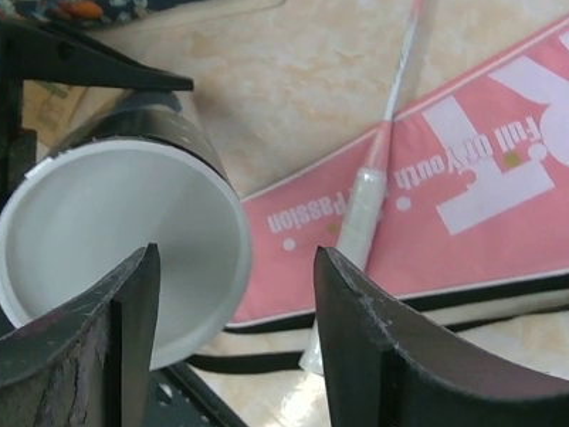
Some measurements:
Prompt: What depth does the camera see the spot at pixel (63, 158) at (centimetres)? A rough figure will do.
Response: 13

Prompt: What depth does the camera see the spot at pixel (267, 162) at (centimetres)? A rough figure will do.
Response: 50

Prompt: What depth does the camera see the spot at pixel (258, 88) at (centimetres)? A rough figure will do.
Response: 52

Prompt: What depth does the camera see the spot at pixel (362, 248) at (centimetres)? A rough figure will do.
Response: 44

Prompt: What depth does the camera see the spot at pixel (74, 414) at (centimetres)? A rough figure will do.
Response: 7

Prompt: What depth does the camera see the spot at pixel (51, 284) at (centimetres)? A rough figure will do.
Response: 15

